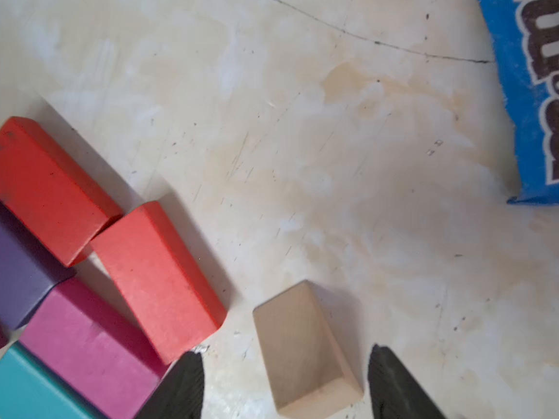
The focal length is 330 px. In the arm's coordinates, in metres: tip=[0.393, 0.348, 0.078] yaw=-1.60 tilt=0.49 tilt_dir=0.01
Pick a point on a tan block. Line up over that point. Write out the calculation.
Tan block: pixel (306, 355)
Going straight down, the gripper lands at: (288, 305)
Error right in the image: about 0.007 m
Error up in the image: about -0.015 m
Image right, in the arm's axes = (cos(yaw), sin(yaw)) = (cos(-1.60), sin(-1.60)) = (-0.029, -1.000)
Image up, in the arm's axes = (-sin(yaw), cos(yaw)) = (1.000, -0.029)
Move = error right * image right + error up * image up = 0.007 * (-0.029, -1.000) + (-0.015) * (1.000, -0.029) = (-0.015, -0.007) m
Target = tip + move = (0.393, 0.348) + (-0.015, -0.007) = (0.378, 0.341) m
Length of the move = sqrt((-0.015)^2 + (-0.007)^2) = 0.017 m
Already lined up (within 0.02 m)? 0.017 < 0.02, so yes
